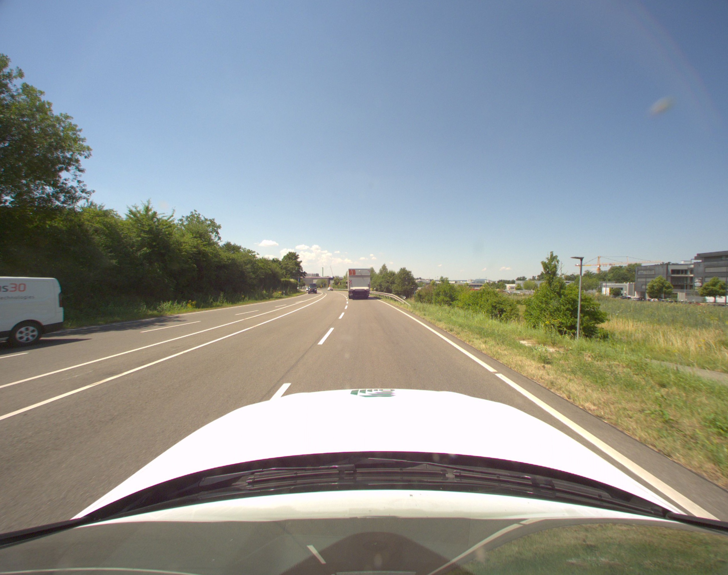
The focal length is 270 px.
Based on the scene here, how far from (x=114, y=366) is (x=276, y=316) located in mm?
9214

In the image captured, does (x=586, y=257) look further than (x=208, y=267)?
No

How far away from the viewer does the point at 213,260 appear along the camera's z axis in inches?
1088

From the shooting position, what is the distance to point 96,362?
585 centimetres

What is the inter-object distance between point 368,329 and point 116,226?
1831 cm

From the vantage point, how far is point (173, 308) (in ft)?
63.8

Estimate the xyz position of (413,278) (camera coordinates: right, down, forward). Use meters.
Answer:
(11.61, -1.92, 70.81)

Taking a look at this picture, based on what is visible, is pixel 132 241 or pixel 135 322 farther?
pixel 132 241

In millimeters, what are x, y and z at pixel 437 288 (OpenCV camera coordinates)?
(11351, 369, 45207)

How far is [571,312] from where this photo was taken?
17.5m

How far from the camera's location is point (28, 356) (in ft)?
21.5

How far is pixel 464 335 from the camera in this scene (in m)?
8.16

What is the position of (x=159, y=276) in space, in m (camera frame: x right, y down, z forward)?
(-16.12, -0.68, 20.91)

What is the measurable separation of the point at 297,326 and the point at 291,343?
3.43 meters

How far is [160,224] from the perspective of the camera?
21.9 meters

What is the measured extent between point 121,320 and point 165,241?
31.8 feet

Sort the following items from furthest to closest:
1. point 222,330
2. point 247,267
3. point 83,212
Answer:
point 247,267, point 83,212, point 222,330

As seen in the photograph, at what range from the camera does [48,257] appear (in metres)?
14.5

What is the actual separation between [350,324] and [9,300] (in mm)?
9790

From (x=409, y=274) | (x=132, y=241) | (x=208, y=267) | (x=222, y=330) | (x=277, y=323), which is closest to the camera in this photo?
(x=222, y=330)

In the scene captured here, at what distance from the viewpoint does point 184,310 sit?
18.9 metres

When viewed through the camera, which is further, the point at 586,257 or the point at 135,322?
the point at 586,257

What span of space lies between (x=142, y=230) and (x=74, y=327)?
15125 mm
